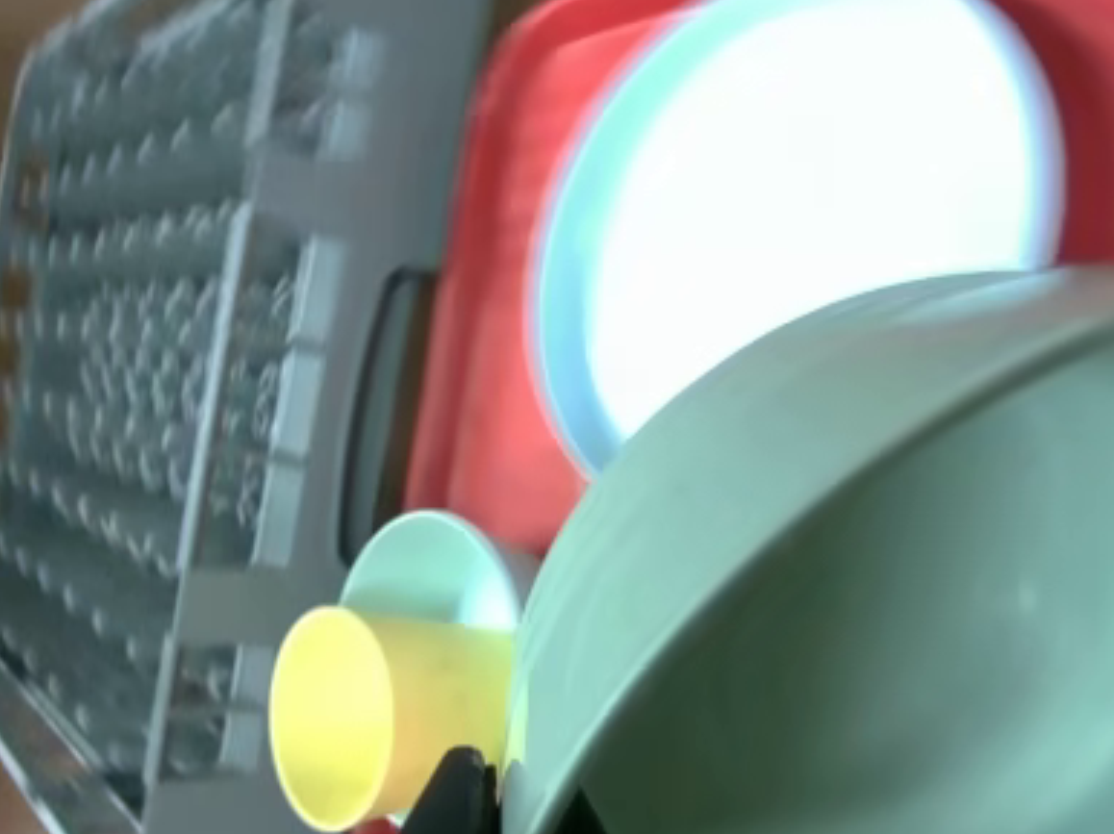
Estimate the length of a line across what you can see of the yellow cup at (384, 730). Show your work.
Real size ≈ 6.3 cm
Opposite edges: (374, 816), (399, 618)
Size in the image = √((399 − 374)² + (816 − 618)²) = 200 px
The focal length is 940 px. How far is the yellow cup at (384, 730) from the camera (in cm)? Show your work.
Distance from the camera = focal length × real size / size in the image = 940 × 6.3 / 200 = 29.6 cm
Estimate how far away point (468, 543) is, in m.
0.373
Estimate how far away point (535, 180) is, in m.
0.410
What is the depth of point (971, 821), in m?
0.140
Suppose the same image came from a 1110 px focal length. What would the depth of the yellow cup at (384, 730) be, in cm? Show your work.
Distance from the camera = focal length × real size / size in the image = 1110 × 6.3 / 200 = 35.0 cm
